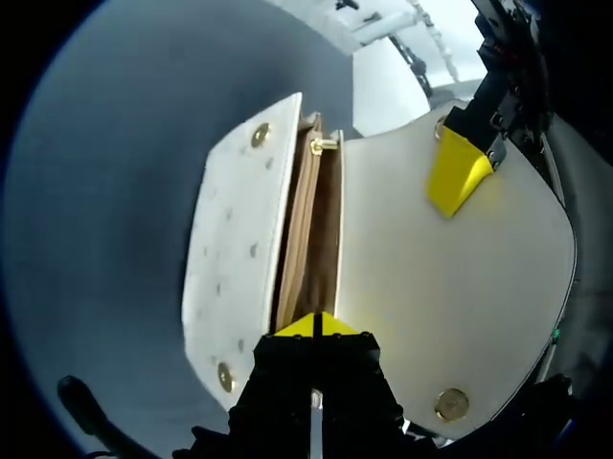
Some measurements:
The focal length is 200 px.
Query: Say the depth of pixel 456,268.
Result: About 8.7cm from the camera.
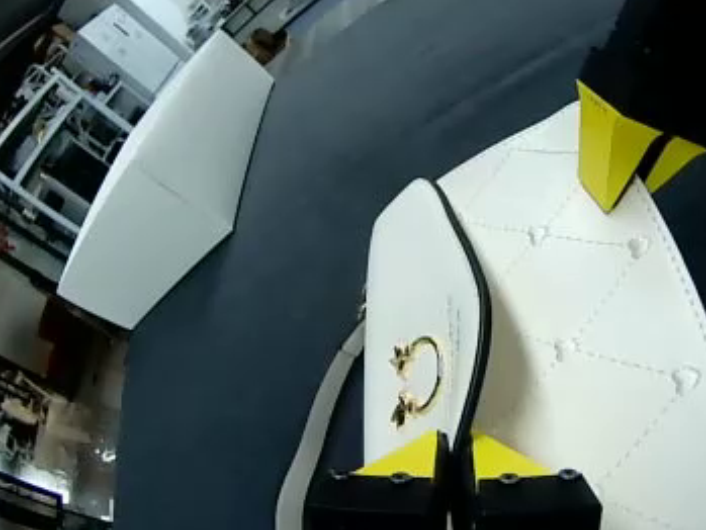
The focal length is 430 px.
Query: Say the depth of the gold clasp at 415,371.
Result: About 15.0cm from the camera.
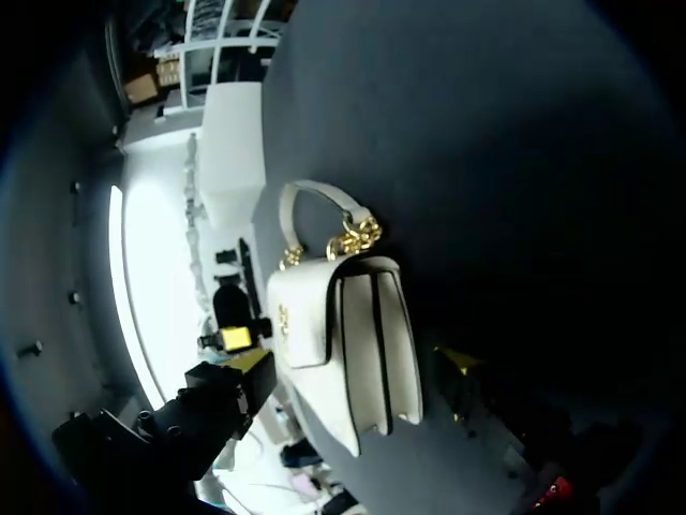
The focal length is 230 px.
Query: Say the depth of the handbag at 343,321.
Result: About 10.6cm from the camera.
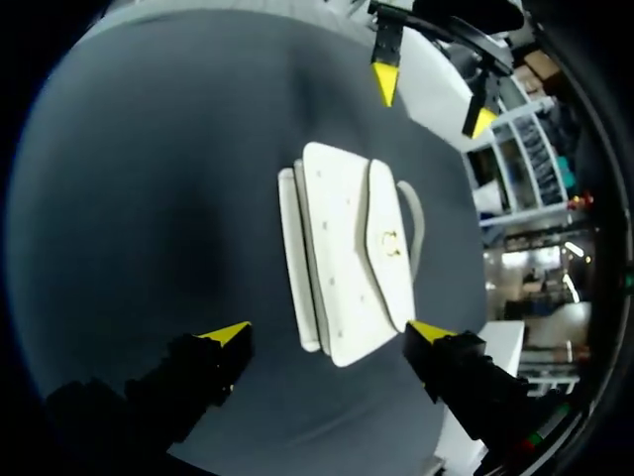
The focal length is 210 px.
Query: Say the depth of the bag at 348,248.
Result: About 18.2cm from the camera.
